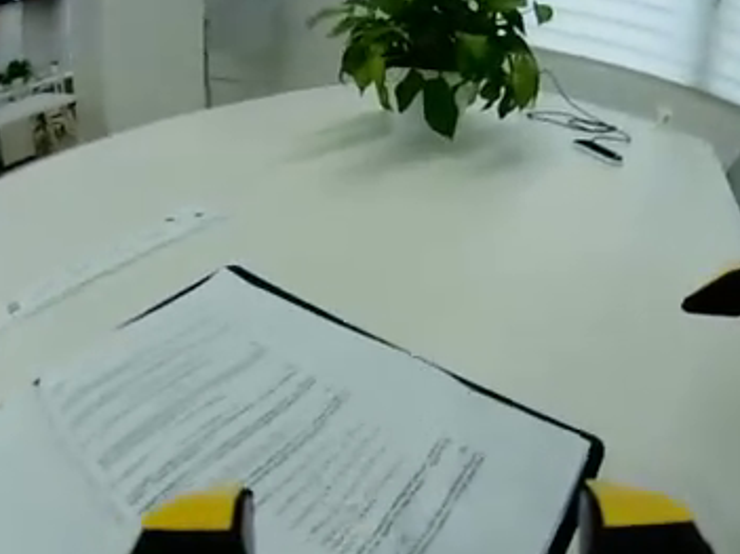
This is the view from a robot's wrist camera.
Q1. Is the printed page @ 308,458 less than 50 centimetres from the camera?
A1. yes

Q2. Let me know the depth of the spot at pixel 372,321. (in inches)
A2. 12.6 inches

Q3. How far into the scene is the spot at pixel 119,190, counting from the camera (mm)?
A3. 551 millimetres

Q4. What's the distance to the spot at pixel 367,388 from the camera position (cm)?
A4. 25.2 centimetres

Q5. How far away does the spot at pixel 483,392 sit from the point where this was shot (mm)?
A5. 261 millimetres

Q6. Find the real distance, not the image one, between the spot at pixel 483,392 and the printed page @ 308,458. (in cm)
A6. 11.5 centimetres

